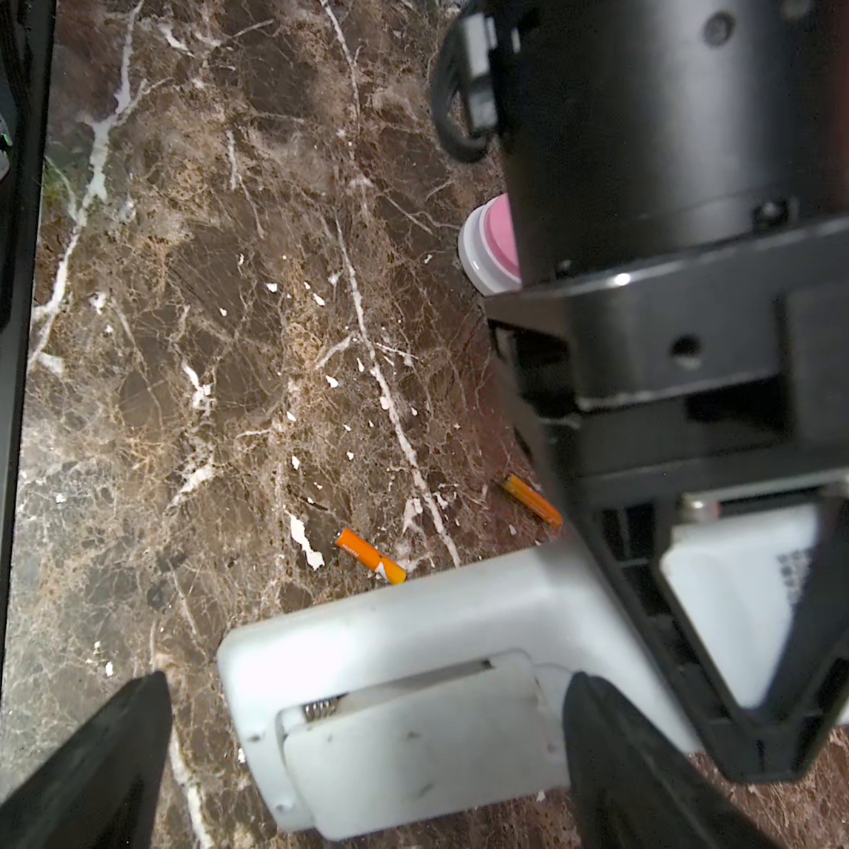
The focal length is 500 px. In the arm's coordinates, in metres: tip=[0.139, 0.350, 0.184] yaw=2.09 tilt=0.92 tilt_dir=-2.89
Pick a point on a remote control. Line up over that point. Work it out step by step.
Remote control: at (426, 636)
Going straight down, the gripper lands at: (325, 696)
Gap right in the picture ≈ 0.019 m
Gap up in the picture ≈ 0.011 m
Picture right, in the arm's axes = (cos(yaw), sin(yaw)) = (cos(2.09), sin(2.09)) = (-0.496, 0.868)
Picture up, in the arm's axes = (-sin(yaw), cos(yaw)) = (-0.868, -0.496)
Move = gap right × picture right + gap up × picture up = 0.019 × (-0.496, 0.868) + 0.011 × (-0.868, -0.496) = (-0.019, 0.011) m
New position = tip + move = (0.139, 0.350) + (-0.019, 0.011) = (0.120, 0.361) m
Distance to move = √((-0.019)² + 0.011²) = 0.022 m
Already lined up (within 0.02 m)? 0.022 ≥ 0.02, so no
